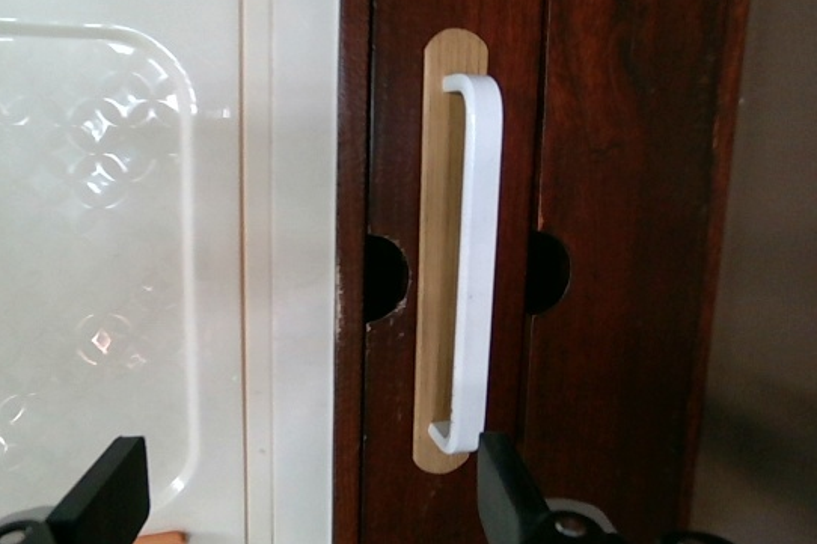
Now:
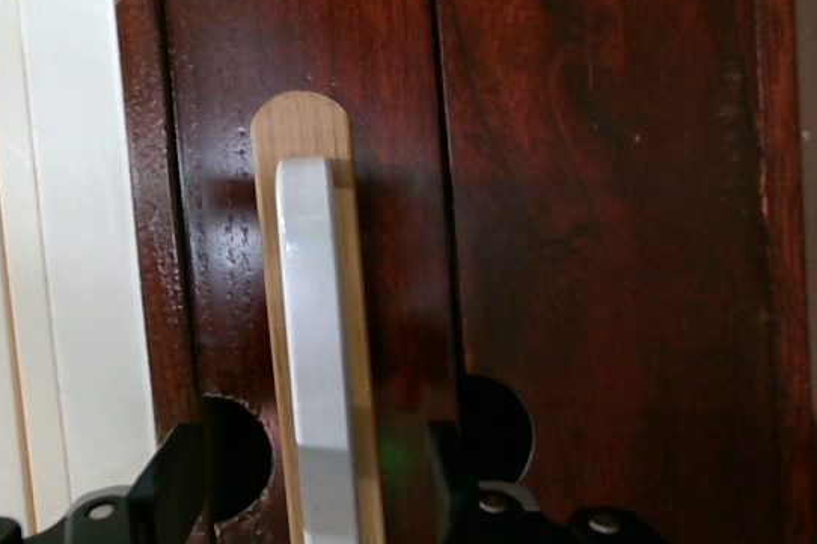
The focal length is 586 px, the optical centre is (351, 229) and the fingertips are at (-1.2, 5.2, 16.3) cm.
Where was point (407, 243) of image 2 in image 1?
[511, 141]
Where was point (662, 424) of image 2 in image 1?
[642, 272]
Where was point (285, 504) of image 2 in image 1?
[416, 311]
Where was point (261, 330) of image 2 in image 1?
[414, 192]
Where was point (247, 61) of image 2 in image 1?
[426, 2]
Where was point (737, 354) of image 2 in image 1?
[687, 233]
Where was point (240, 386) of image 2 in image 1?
[395, 230]
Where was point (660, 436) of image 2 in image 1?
[640, 280]
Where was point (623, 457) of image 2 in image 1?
[618, 291]
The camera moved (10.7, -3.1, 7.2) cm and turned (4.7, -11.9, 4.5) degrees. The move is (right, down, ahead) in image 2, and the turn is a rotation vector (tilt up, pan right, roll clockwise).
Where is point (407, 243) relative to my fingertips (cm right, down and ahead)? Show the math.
In image 1: (511, 141)
Lens distortion: small
With the camera's turn undone = (511, 141) rotated by (-4.7, 11.9, -4.5) degrees = (643, 166)
Shift in x = 643 - 407 = 236 px
Pixels from centre = 643 - 351 = 292 px
Depth = (focal length × move right - pixels from centre × move ahead) / shift = (586 × 10.7 - 292 × 7.2) / 236 = (6270.2 - 2102.4) / 236 = 4167.8 / 236 = 17.7 cm
Right of the camera = (x - centre x) × depth / focal length = (407 - 351) × 17.7 / 586 = 1.7 cm
Down from the camera = (y - centre y) × depth / focal length = (243 - 229) × 17.7 / 586 = 0.4 cm
From the fingertips = (right, down, depth) - fingertips = (1.7, 0.4, 17.7) - (-1.2, 5.2, 16.3) = (2.9, -4.8, 1.4) cm
Between the fingers? no
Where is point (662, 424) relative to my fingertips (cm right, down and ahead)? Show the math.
In image 1: (642, 272)
Lens distortion: small
With the camera's turn undone = (642, 272) rotated by (-4.7, 11.9, -4.5) degrees = (823, 299)
Shift in x = 823 - 662 = 161 px
Pixels from centre = 823 - 351 = 472 px
Depth = (focal length × move right - pixels from centre × move ahead) / shift = (586 × 10.7 - 472 × 7.2) / 161 = (6270.2 - 3398.4) / 161 = 2871.8 / 161 = 17.8 cm
Right of the camera = (x - centre x) × depth / focal length = (662 - 351) × 17.8 / 586 = 9.4 cm
Down from the camera = (y - centre y) × depth / focal length = (424 - 229) × 17.8 / 586 = 5.9 cm
From the fingertips = (right, down, depth) - fingertips = (9.4, 5.9, 17.8) - (-1.2, 5.2, 16.3) = (10.6, 0.7, 1.5) cm
Between the fingers? no
